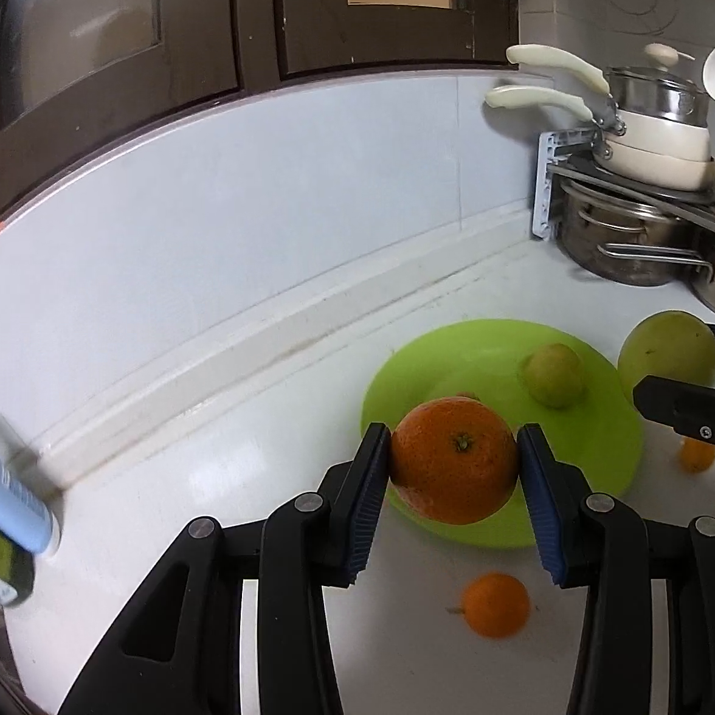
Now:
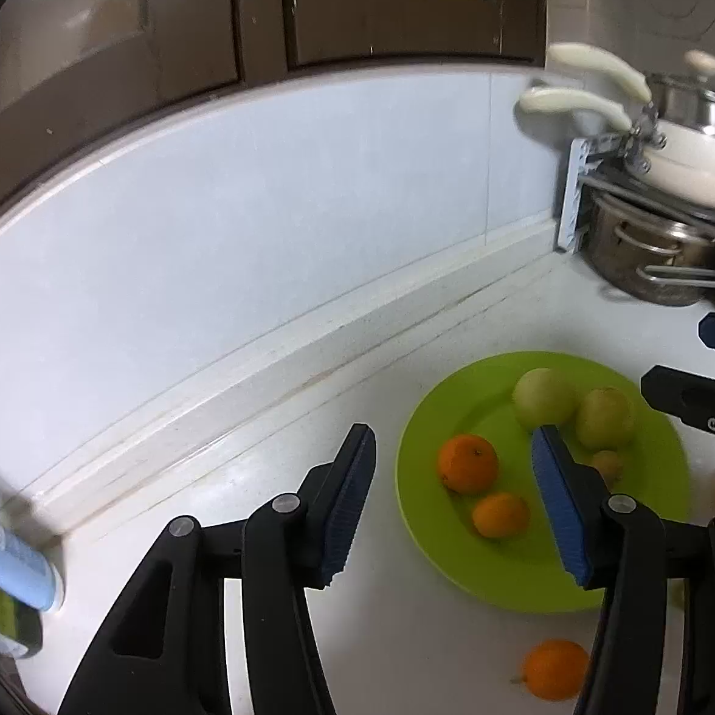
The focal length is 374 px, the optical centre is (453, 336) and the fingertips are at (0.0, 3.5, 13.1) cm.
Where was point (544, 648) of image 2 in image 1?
[479, 575]
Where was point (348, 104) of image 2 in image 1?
[333, 107]
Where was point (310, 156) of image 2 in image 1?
[298, 152]
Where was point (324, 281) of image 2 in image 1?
[309, 259]
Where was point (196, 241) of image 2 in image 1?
[198, 222]
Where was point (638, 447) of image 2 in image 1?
[590, 401]
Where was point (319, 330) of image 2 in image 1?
[305, 302]
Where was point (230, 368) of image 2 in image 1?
[225, 332]
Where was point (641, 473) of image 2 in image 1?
[591, 425]
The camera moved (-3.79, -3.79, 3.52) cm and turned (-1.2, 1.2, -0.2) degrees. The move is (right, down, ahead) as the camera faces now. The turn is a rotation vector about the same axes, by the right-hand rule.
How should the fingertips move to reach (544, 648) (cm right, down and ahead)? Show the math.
Match in image 1: (479, 575)
Lens distortion: too large to triangulate
Depth by eye ≈ 14.8 cm
Right of the camera ≈ 5.0 cm
Down from the camera ≈ 17.3 cm
Offset = (right, down, depth) − fingertips = (5.0, 17.3, 14.8) − (0.0, 3.5, 13.1) = (5.0, 13.8, 1.7) cm
Would closing now pinch that exact spot? no
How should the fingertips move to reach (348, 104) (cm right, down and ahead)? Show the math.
Match in image 1: (333, 107)
Lens distortion: too large to triangulate
Depth by eye ≈ 23.8 cm
Right of the camera ≈ -8.1 cm
Down from the camera ≈ -17.7 cm
Offset = (right, down, depth) − fingertips = (-8.1, -17.7, 23.8) − (0.0, 3.5, 13.1) = (-8.1, -21.2, 10.7) cm
Would closing now pinch that exact spot? no
